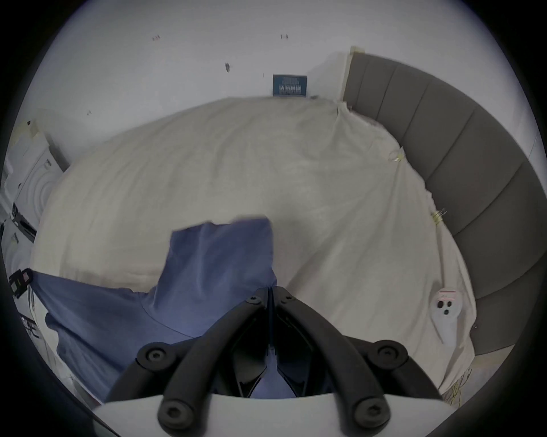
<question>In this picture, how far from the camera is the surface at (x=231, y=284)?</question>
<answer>about 19.2 centimeters</answer>
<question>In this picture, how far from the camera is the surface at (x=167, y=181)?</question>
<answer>about 31.3 centimeters</answer>
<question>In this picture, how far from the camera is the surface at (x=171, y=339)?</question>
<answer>about 15.7 centimeters</answer>
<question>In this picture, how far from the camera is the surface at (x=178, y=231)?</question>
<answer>about 24.3 centimeters</answer>
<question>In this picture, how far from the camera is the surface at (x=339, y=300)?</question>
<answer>about 19.3 centimeters</answer>
